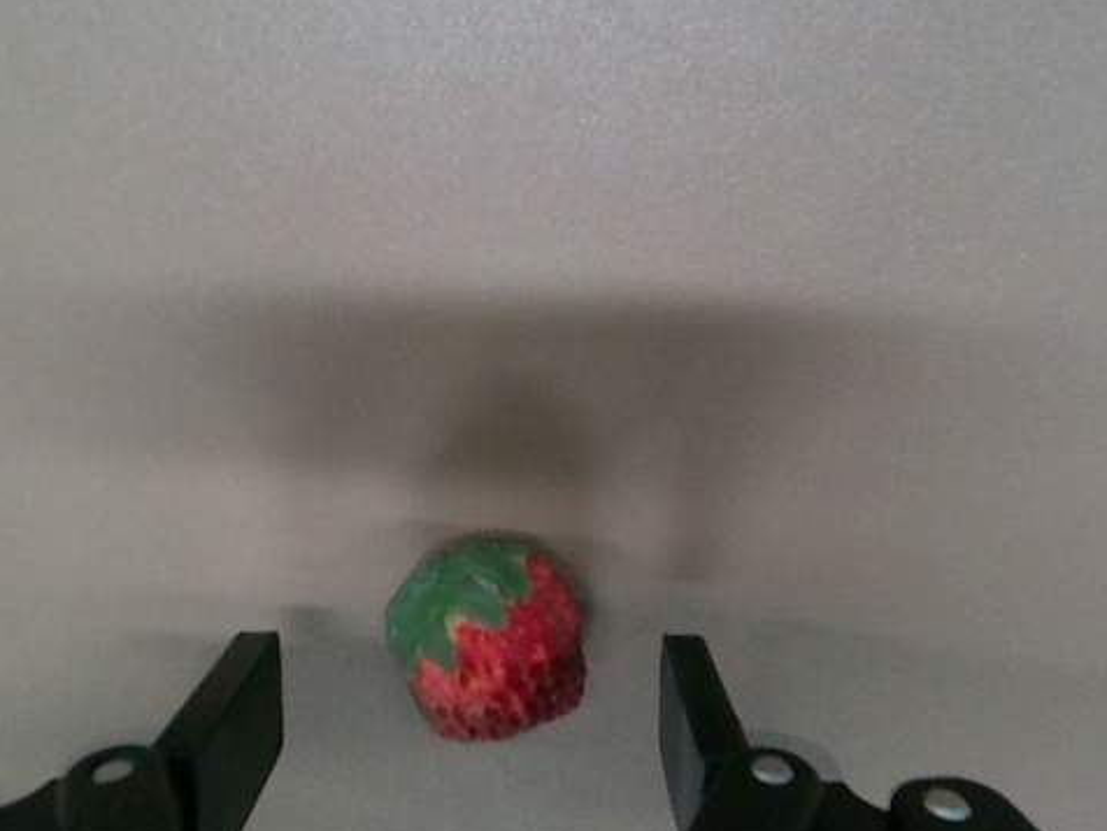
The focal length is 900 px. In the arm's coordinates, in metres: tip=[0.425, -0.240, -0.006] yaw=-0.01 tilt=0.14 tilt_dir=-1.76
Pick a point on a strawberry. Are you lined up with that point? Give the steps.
Strawberry: at (484, 615)
Where the gripper would land: (469, 674)
Offset right in the picture: about 0.005 m
Offset up in the picture: about 0.023 m
Picture right, in the arm's axes = (cos(yaw), sin(yaw)) = (cos(-0.01), sin(-0.01)) = (1.000, -0.010)
Picture up, in the arm's axes = (-sin(yaw), cos(yaw)) = (0.010, 1.000)
Move = offset right * picture right + offset up * picture up = 0.005 * (1.000, -0.010) + 0.023 * (0.010, 1.000) = (0.005, 0.023) m
New position = tip + move = (0.425, -0.240) + (0.005, 0.023) = (0.430, -0.217) m
Length of the move = sqrt(0.005^2 + 0.023^2) = 0.024 m
Lined up (within 0.02 m)? 0.024 >= 0.02, so no
